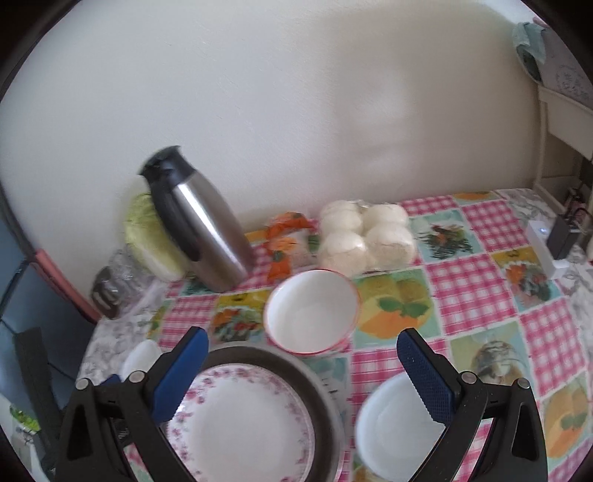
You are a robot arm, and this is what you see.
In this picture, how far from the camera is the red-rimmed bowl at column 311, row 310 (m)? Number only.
0.310

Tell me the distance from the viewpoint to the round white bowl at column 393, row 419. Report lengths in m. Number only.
0.170

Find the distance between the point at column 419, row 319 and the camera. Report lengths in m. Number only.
0.260

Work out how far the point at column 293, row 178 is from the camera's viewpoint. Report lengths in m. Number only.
0.461

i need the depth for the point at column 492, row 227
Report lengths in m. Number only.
0.307

